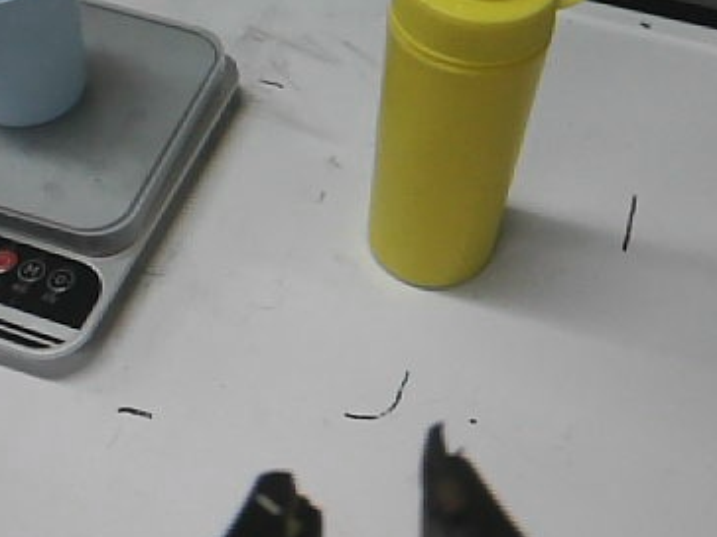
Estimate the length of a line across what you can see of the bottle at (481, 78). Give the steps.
True span ≈ 5.8 cm
Opposite edges: (385, 63), (537, 87)
Apparent span = √((537 − 385)² + (87 − 63)²) = 154 px
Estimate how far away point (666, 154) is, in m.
0.526
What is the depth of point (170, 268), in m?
0.466
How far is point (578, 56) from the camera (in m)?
0.568
